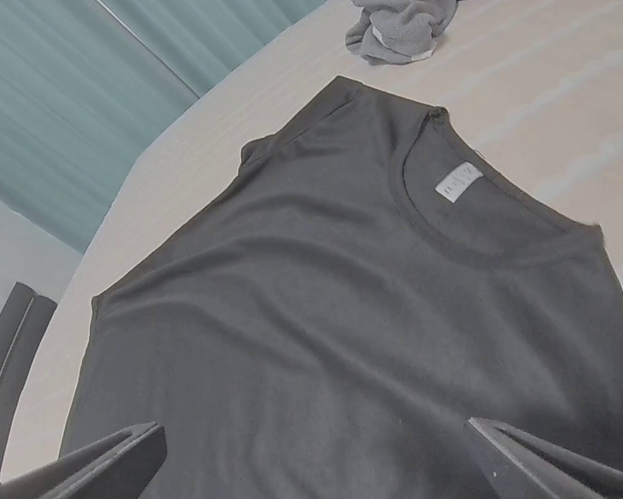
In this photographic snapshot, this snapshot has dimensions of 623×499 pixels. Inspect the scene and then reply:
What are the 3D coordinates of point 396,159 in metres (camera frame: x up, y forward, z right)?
(0.078, 0.272, 0.073)

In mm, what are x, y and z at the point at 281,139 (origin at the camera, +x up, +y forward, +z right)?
(136, 393, -37)

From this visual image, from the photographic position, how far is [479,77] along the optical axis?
0.279 metres

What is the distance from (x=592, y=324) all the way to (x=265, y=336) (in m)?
0.212

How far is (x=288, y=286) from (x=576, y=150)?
23.5 centimetres

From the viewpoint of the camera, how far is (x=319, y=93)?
0.393 metres

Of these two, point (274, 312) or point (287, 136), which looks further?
point (287, 136)

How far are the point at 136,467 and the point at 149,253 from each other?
51.4cm

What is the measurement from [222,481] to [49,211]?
8.529 ft

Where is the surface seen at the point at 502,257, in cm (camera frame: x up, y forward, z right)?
(-0.4, 17.2, 10.9)

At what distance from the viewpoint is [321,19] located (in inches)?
33.25

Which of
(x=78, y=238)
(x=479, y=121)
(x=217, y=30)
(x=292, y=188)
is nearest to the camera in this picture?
(x=479, y=121)

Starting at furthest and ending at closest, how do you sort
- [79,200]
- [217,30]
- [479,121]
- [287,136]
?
[79,200], [217,30], [287,136], [479,121]

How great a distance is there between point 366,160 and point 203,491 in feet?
0.991

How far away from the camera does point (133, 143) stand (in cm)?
172.7

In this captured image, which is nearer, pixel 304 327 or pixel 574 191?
pixel 574 191

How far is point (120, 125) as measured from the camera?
64.44 inches

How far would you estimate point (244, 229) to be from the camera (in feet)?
1.177

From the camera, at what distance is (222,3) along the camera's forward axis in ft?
4.151

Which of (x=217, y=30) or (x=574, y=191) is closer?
(x=574, y=191)

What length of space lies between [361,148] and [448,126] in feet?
0.279

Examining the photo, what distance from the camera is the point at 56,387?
497mm

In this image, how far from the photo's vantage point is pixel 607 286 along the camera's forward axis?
127mm
